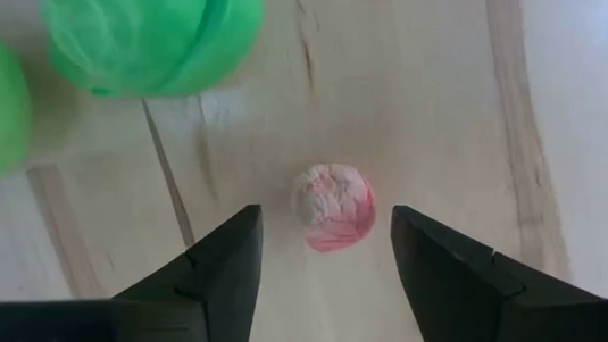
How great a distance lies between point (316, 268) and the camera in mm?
143

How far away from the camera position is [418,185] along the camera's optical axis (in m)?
0.141

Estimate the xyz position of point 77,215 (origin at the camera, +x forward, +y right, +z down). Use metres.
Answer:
(0.129, -0.080, 0.016)

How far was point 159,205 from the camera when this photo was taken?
13.2cm

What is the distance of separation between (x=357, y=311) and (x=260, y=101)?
90 millimetres

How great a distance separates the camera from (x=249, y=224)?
91 mm

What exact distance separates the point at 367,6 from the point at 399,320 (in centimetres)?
12.2

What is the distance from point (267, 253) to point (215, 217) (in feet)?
0.078

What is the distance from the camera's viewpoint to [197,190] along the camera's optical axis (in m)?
0.132

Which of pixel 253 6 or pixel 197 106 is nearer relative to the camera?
pixel 253 6

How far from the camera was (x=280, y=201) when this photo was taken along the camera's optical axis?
13.6cm

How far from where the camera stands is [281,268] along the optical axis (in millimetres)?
142

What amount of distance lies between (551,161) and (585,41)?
4.6 cm

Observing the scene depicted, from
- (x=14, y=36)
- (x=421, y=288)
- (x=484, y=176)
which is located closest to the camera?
(x=421, y=288)

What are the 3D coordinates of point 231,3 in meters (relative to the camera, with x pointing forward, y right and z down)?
(0.083, -0.017, -0.038)

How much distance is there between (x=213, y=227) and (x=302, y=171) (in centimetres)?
3.9

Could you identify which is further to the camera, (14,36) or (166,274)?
(14,36)

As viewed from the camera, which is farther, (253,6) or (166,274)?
(253,6)

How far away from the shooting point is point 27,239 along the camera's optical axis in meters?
0.129

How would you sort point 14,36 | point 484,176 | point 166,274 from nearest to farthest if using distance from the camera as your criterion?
point 166,274
point 14,36
point 484,176

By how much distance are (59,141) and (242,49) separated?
0.077 metres

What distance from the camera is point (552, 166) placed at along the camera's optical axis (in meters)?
0.145

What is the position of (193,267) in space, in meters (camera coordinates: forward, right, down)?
(0.068, -0.020, 0.018)
